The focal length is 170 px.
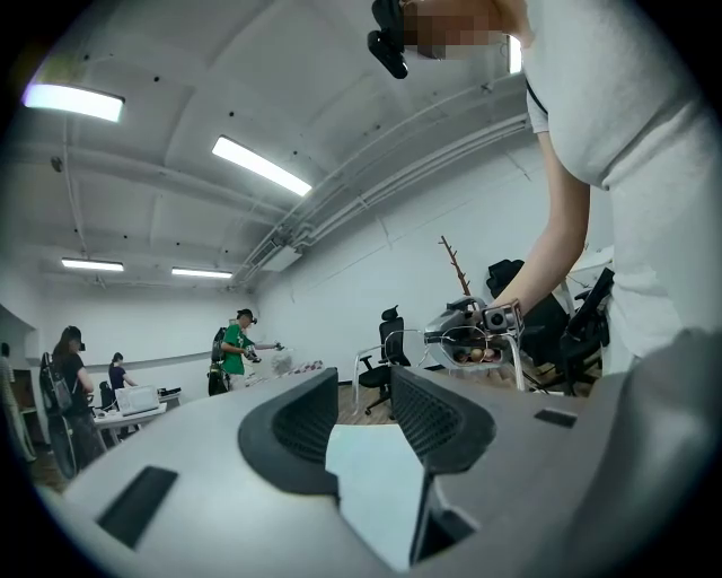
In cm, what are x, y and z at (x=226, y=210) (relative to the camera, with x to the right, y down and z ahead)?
(-222.1, -122.4, 219.0)

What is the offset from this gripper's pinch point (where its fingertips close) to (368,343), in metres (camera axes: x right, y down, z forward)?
(0.077, 0.981, 2.853)

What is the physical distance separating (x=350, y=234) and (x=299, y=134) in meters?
1.93

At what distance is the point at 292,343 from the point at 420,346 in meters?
2.94

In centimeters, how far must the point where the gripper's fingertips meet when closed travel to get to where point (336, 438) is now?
48.1

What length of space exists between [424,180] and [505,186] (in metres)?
1.38

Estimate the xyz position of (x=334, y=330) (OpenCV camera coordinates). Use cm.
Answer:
(-57.9, 88.0, 330.9)

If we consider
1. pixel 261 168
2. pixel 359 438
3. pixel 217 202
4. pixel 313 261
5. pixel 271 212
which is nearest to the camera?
pixel 359 438

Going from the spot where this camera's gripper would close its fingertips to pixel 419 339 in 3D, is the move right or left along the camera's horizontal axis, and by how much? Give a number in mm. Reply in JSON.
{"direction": "right", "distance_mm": 850}

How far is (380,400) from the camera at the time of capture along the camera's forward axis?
1.82m

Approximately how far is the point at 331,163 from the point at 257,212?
5.204 feet

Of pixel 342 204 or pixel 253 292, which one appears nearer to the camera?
pixel 342 204

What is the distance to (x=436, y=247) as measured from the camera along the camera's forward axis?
100.71 inches

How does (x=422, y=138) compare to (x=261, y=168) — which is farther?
(x=422, y=138)

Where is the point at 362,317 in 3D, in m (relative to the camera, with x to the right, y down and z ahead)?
(-0.016, 0.575, 3.053)

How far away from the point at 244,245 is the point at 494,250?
473.6cm

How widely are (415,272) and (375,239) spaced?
96.0 cm

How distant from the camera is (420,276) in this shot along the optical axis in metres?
2.65

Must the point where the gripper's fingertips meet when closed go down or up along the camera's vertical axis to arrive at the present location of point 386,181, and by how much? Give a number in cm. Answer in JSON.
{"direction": "up", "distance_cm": 164.0}

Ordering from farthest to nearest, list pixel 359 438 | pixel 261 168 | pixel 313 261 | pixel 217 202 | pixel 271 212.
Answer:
pixel 313 261 → pixel 271 212 → pixel 217 202 → pixel 261 168 → pixel 359 438

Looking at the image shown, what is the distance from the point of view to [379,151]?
7.911 ft

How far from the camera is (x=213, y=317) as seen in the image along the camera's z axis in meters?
3.40

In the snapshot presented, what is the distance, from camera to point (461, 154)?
6.547ft

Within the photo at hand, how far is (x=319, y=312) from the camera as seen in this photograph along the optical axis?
3502 millimetres

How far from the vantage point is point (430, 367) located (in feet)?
7.81

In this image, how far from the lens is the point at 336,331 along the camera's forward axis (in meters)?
3.28

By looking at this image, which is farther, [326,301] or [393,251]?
[326,301]
